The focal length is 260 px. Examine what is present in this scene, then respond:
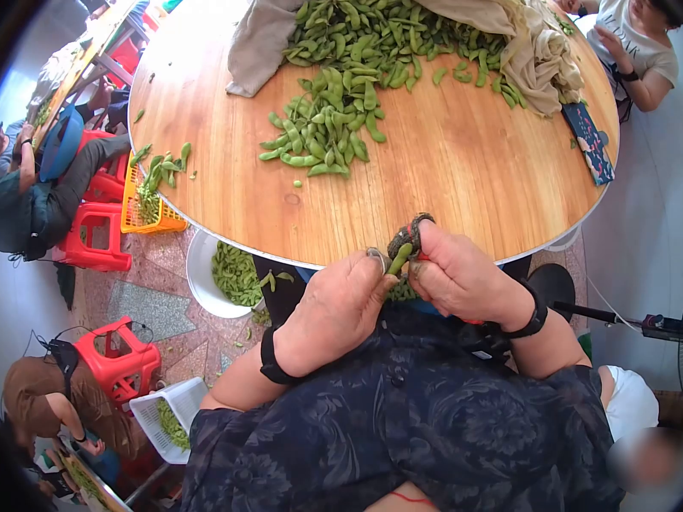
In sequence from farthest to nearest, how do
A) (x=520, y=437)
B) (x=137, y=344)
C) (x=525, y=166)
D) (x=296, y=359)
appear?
(x=137, y=344) → (x=525, y=166) → (x=296, y=359) → (x=520, y=437)

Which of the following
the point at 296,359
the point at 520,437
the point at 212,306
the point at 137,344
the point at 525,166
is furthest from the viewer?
the point at 137,344

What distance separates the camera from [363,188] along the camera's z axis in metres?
0.29

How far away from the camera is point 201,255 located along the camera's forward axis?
2.551ft

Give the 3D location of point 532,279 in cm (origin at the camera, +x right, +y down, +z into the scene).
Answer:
(86.3, 10.4, 95.7)

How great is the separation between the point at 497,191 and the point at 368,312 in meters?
0.23

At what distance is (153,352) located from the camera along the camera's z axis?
3.546 feet

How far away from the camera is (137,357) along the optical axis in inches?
37.67

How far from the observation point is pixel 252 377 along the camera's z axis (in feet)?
0.85

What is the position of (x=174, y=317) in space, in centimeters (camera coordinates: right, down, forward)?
(-86.1, 30.5, 111.5)

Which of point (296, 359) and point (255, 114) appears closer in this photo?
point (296, 359)

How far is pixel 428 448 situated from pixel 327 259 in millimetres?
219

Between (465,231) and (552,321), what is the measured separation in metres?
0.15

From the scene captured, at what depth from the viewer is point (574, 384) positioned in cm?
17.1

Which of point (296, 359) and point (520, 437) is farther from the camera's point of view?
point (296, 359)

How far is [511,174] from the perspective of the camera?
11.05 inches

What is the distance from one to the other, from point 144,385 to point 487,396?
1.52 metres

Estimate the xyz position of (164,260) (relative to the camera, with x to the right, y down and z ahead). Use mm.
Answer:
(-917, 21, 1130)

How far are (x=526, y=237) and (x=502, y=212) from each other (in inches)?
1.92

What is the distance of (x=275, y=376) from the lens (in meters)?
0.24

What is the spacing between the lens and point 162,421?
90.2cm

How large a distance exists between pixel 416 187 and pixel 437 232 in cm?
10.5
